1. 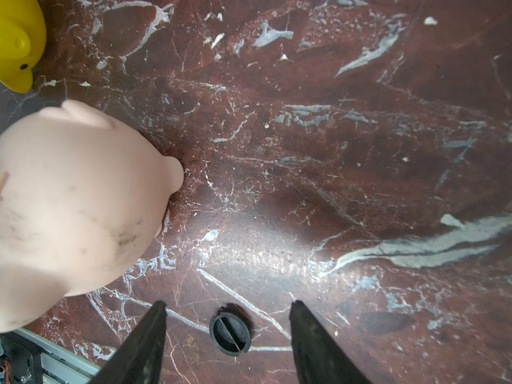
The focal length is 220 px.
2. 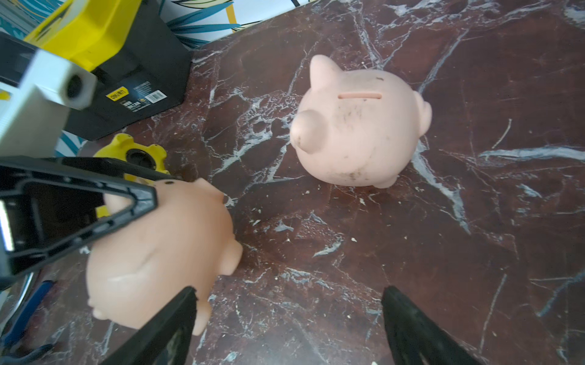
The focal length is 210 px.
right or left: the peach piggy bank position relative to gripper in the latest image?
left
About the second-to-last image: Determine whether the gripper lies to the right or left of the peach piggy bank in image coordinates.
right
